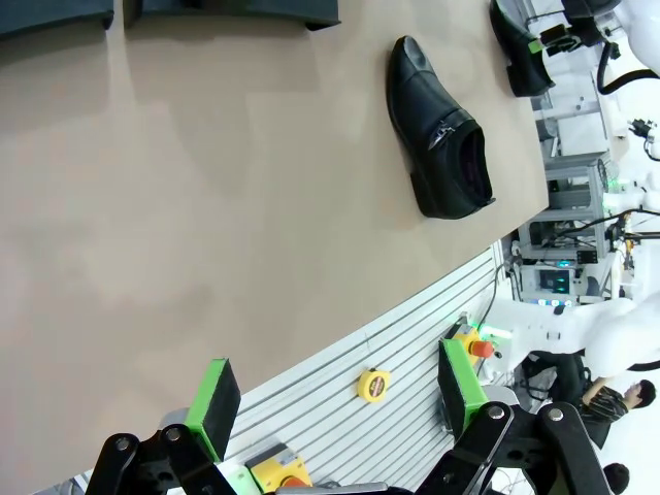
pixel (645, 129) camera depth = 181cm
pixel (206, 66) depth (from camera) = 33cm
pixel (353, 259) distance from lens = 45cm
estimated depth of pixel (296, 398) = 57cm
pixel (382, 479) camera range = 70cm
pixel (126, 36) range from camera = 27cm
